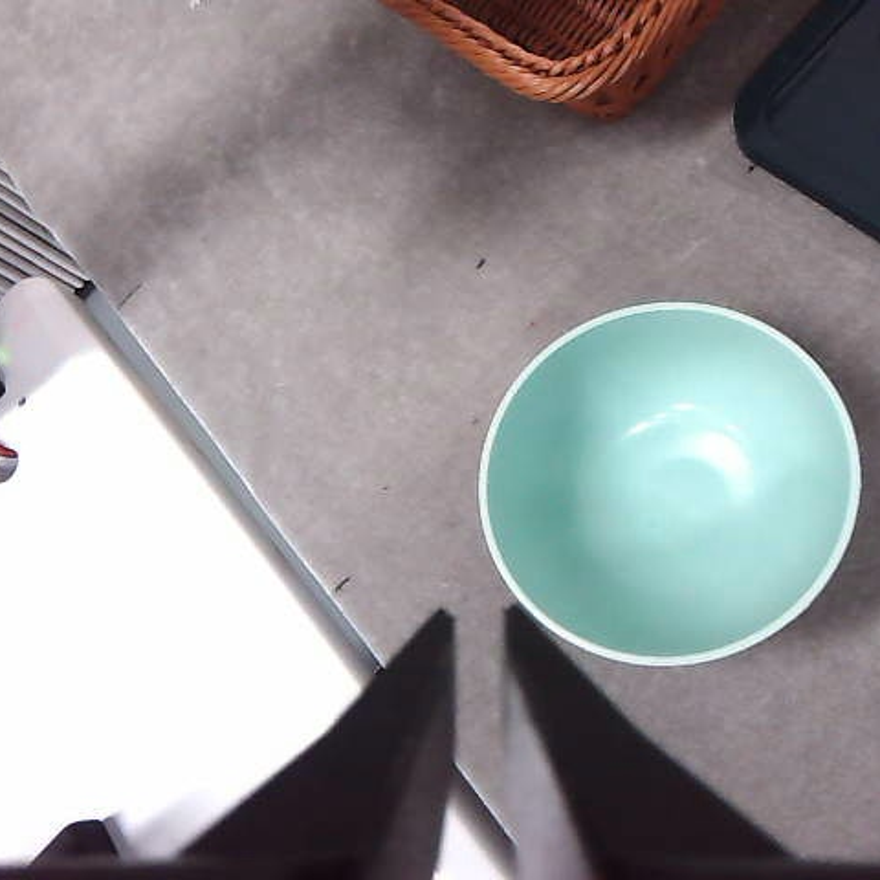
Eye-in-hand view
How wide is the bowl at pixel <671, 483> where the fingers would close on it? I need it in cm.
11.6 cm

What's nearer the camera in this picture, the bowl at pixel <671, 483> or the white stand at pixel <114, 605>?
The bowl

